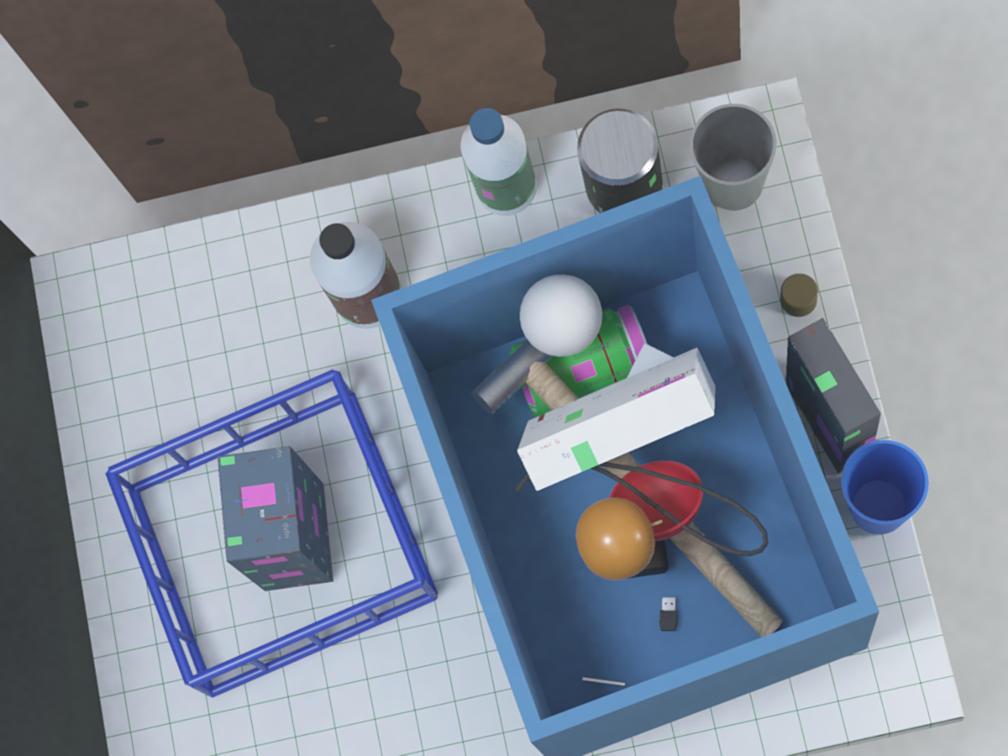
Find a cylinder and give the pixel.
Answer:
(799,295)

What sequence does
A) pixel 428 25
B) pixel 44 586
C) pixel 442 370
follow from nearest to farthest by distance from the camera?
pixel 44 586, pixel 442 370, pixel 428 25

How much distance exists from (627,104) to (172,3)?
0.70m

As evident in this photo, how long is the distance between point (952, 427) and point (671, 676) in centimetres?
100.8

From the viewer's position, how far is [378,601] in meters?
2.01

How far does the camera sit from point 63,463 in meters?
2.17

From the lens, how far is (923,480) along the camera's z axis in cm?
197.2

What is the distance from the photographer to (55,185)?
294.5 centimetres

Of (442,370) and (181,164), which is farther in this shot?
(181,164)

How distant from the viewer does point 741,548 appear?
2071 millimetres

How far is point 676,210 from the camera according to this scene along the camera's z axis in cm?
195.8

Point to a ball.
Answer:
(560, 315)

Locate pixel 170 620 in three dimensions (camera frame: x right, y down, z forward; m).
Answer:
(-0.297, 0.216, 2.026)

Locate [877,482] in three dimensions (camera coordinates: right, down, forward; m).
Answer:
(0.341, 0.095, 2.072)

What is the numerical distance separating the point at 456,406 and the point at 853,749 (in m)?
0.80

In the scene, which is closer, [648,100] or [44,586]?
[44,586]

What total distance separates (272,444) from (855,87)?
3.485 feet

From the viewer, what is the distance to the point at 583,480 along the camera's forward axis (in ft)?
6.90

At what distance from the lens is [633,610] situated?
2.07 metres
